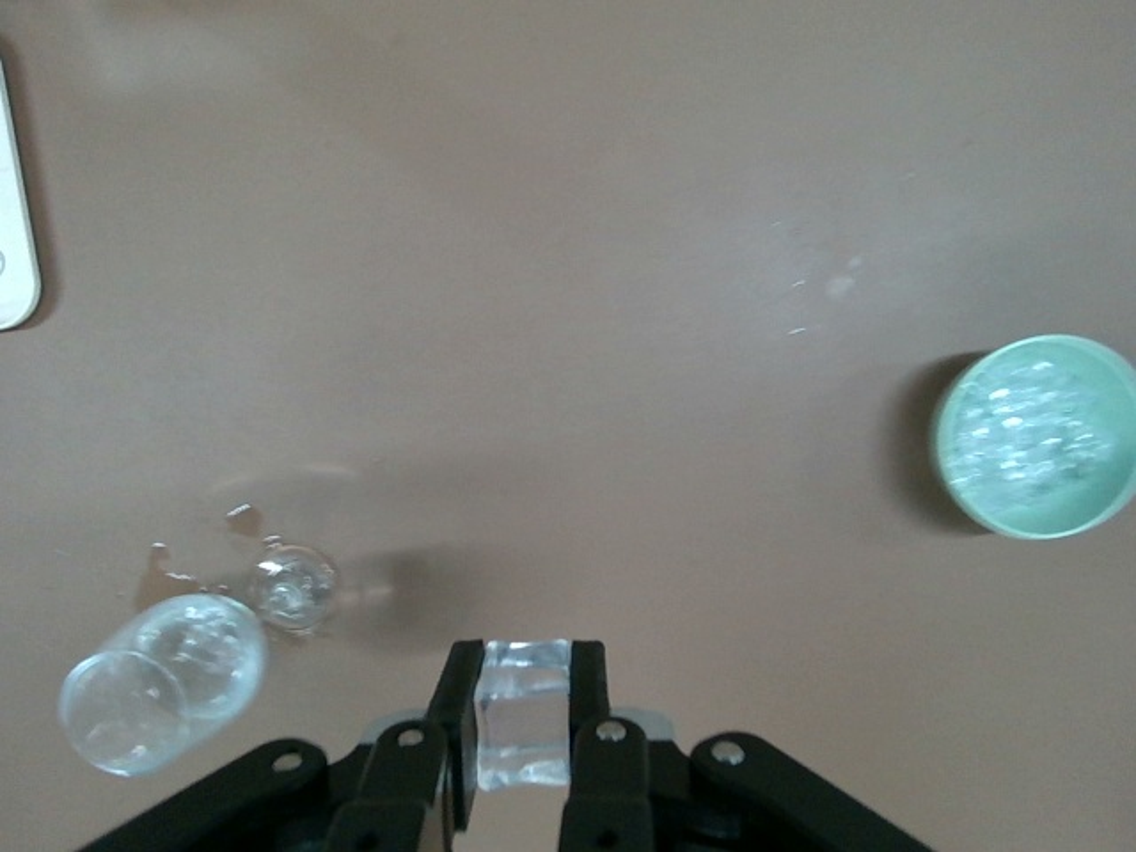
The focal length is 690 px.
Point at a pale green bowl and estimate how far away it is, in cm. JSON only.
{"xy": [1078, 504], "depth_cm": 46.4}
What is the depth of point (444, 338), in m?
0.506
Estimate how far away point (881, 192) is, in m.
0.488
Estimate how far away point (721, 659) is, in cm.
52.1
